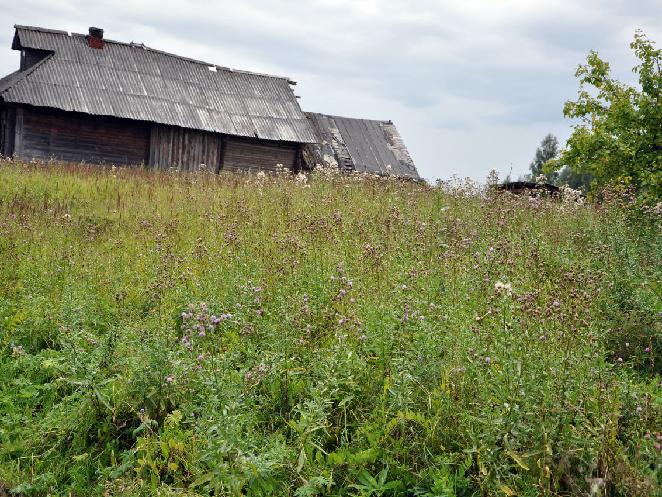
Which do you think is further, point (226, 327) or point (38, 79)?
point (38, 79)

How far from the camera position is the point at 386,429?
293 cm

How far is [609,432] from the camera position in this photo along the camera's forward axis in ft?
8.67

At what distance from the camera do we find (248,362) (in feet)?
12.2

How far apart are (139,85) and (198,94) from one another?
7.64 feet

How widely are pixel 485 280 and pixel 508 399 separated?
1323 millimetres

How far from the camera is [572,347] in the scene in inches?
116

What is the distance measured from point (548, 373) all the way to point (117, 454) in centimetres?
279

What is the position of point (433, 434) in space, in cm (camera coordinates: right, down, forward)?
(61, 110, 293)

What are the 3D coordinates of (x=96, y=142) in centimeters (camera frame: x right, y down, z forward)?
(-856, -385, 1846)

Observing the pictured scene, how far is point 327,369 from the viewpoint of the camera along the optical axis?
3.26 metres

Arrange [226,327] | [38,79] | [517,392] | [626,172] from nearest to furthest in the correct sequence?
[517,392]
[226,327]
[626,172]
[38,79]

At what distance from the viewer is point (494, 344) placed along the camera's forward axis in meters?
3.11

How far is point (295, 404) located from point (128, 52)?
20793mm

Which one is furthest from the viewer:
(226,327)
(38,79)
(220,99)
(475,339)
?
(220,99)

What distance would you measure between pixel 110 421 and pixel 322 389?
5.35ft

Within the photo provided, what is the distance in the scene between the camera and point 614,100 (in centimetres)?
1236

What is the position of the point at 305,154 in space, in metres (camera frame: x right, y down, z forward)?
(-1.13, -4.23, 22.55)

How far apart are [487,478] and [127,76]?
66.9 feet

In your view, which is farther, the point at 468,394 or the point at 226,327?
the point at 226,327

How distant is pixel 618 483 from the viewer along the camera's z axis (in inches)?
98.1

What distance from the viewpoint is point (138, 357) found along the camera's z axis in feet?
12.9

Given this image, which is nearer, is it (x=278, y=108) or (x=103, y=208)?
(x=103, y=208)
